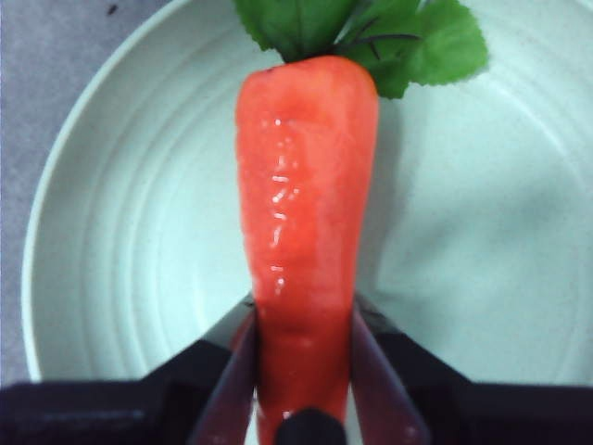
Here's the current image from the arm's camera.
What's the range from the camera to the carrot near (305, 213)?
[1] 2.3 inches
[2] 0.7 inches
[3] 4.1 inches
[4] 1.3 inches
3
the depth at the spot at pixel (195, 276)?
[1] 2.1 inches
[2] 3.4 inches
[3] 1.3 inches
[4] 5.6 inches
4
Determine whether the spot at pixel (51, 53) is located at a distance greater than 3 inches from the camera.
[1] Yes
[2] No
1
The spot at pixel (44, 235) — depth?
[1] 2.5 inches
[2] 3.5 inches
[3] 4.9 inches
[4] 1.8 inches
3
How far is the spot at pixel (474, 98) from me, looking through this camera?
[1] 3.7 inches
[2] 5.4 inches
[3] 7.8 inches
[4] 11.2 inches
2
Depth of the spot at pixel (445, 161) from the viewer?
[1] 10.8 inches
[2] 5.3 inches
2
Would the spot at pixel (236, 193) be more than 10 inches from the camera in this shot?
[1] Yes
[2] No
2
